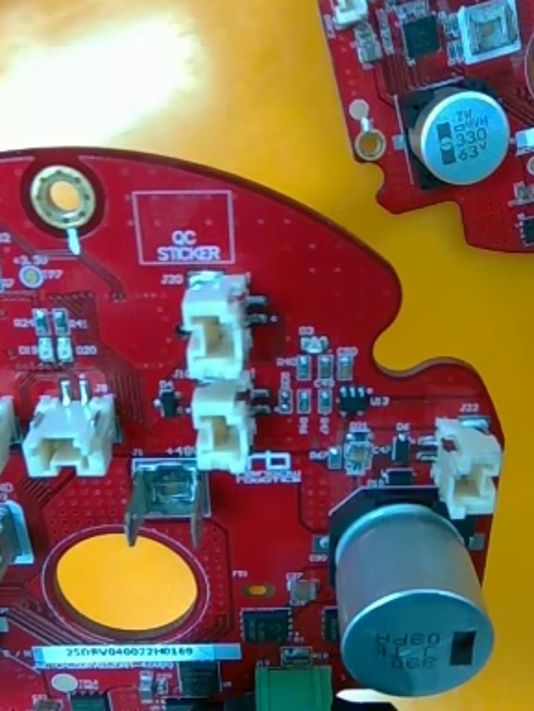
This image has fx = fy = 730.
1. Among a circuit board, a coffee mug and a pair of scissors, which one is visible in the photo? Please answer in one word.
Board
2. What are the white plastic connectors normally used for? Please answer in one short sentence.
They are normally used to attach cables or wires to the board.
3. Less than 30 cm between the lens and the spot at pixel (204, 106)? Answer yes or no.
yes
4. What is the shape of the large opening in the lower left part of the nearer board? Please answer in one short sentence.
The opening is oval.
